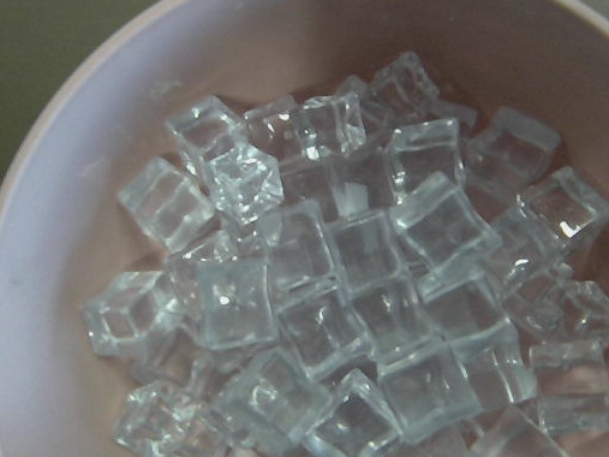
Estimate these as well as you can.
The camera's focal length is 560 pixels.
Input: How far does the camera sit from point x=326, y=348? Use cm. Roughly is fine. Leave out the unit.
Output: 18
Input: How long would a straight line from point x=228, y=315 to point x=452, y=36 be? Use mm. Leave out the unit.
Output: 115
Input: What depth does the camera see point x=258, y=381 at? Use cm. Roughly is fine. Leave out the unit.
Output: 18
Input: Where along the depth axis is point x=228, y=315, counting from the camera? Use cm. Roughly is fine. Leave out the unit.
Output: 19
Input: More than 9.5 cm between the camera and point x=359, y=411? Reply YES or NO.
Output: YES
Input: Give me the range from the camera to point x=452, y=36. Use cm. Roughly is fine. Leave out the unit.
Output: 17
